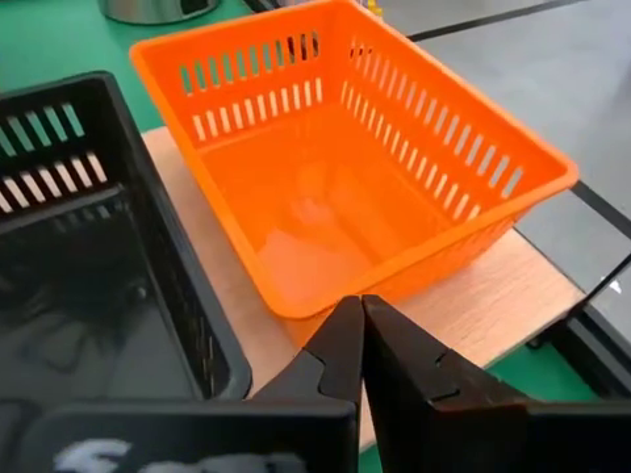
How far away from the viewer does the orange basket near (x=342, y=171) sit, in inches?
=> 8.7
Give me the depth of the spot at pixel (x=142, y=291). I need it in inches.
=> 7.0
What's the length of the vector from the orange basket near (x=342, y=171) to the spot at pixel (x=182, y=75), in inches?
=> 3.6
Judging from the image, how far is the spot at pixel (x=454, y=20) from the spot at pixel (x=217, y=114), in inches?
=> 88.9
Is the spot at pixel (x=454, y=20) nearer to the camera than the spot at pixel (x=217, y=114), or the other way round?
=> spot at pixel (x=217, y=114)
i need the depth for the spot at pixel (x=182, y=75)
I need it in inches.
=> 8.1
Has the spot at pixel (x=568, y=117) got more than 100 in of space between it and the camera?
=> No
